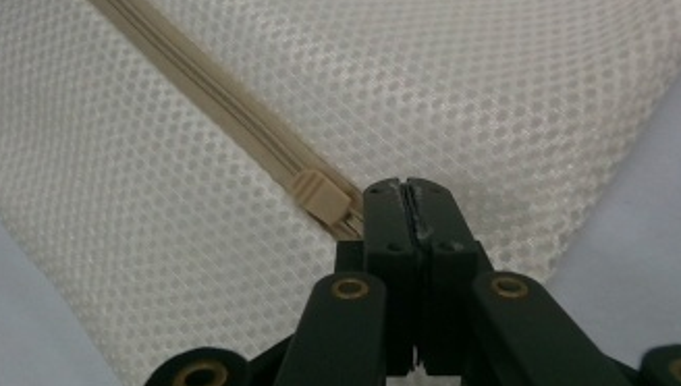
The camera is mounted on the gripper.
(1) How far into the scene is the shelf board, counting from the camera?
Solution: The camera can't see the shelf board from here.
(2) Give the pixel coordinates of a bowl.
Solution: No bowl in view, so I can't say.
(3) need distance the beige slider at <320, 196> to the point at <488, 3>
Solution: Somewhere around 7.9 cm.
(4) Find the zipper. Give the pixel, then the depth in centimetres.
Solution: <187, 79>, 14.4 cm
